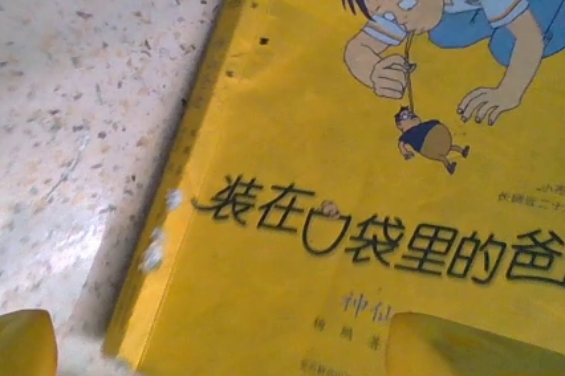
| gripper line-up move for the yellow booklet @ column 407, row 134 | 5.8 cm to the right and 0.4 cm up |
